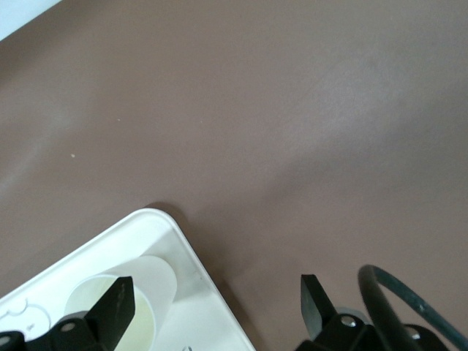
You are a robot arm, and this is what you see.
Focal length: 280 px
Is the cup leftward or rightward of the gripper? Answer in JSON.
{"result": "left"}
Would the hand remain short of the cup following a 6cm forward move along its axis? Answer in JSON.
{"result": true}
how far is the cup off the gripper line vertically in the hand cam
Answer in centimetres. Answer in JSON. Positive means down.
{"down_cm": 4.4}
